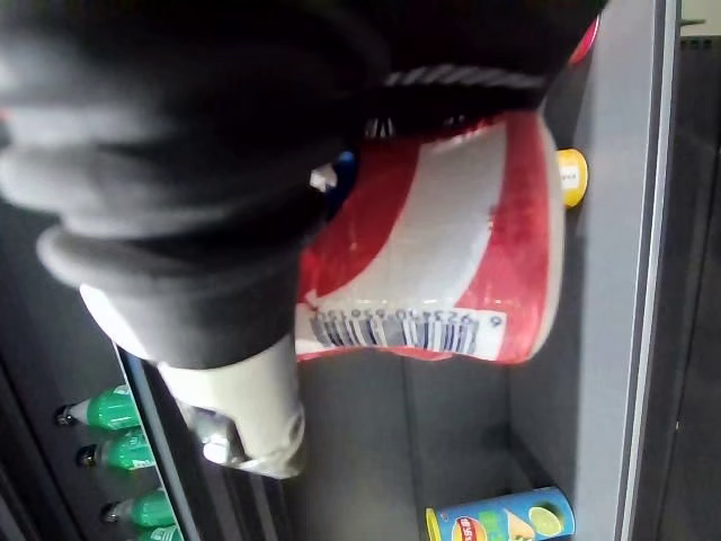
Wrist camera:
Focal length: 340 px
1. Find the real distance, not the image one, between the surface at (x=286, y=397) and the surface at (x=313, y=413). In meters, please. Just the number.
0.634
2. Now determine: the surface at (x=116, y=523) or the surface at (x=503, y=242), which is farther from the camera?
surface at (x=116, y=523)
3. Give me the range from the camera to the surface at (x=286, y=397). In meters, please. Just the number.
0.084
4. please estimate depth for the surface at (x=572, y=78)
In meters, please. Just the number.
0.394
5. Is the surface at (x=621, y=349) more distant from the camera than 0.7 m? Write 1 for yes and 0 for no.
0
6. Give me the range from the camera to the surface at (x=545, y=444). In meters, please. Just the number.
0.557
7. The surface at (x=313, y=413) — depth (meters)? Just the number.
0.673
